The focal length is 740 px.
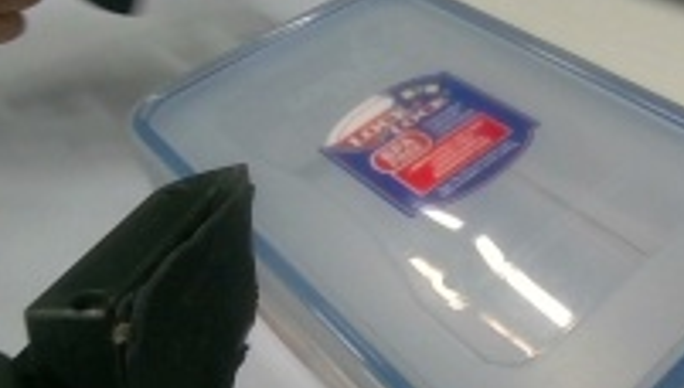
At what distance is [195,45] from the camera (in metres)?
0.41

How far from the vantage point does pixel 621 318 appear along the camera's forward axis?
166 mm

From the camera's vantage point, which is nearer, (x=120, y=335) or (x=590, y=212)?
(x=120, y=335)

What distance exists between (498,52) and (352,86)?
0.05 meters

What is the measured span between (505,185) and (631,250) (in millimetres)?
39

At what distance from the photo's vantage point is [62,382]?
0.221 feet

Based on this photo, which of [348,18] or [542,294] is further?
[348,18]

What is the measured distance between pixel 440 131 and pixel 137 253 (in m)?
0.16

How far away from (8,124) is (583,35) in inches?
11.12

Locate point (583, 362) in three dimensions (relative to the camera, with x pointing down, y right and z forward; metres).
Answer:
(0.038, 0.054, 0.161)

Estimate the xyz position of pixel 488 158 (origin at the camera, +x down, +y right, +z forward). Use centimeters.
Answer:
(-1.0, 4.2, 21.0)

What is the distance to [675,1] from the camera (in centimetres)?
34.1

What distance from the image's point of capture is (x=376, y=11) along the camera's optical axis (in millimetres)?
276

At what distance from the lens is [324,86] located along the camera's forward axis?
249 mm

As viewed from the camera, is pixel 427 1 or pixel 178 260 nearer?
pixel 178 260

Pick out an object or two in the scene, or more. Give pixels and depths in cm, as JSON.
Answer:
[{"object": "sticker", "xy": [430, 144], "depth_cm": 21.8}, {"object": "box", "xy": [474, 233], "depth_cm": 19.2}]

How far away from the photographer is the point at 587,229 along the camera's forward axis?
0.19 metres

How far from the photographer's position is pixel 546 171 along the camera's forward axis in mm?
202
